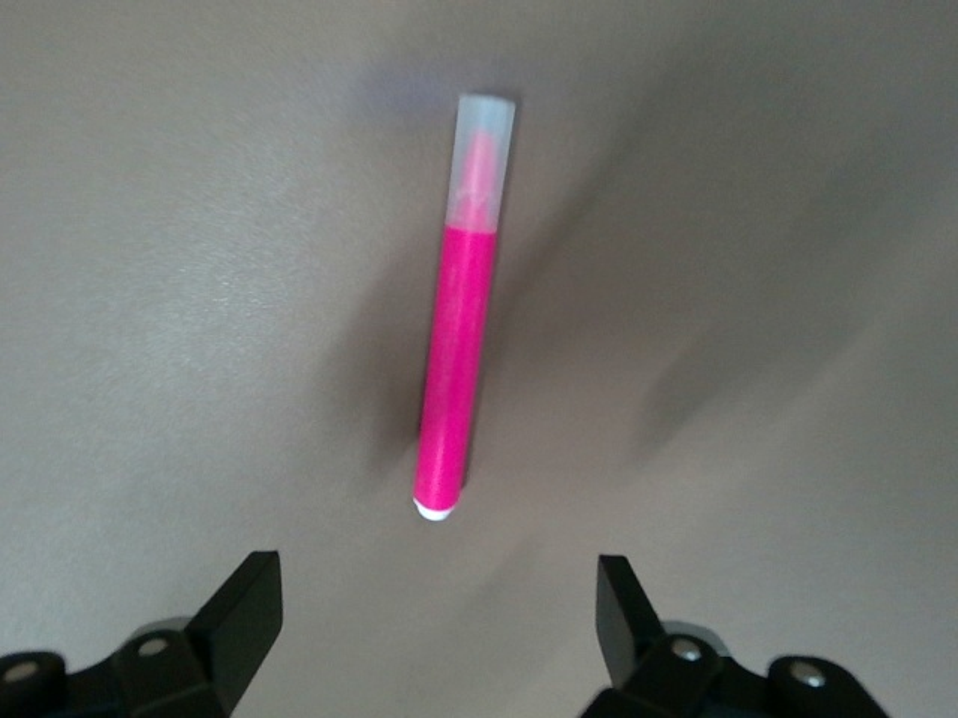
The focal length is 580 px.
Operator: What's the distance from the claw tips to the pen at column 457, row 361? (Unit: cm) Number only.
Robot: 6.1
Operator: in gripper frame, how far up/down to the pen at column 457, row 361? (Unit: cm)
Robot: up 5.8
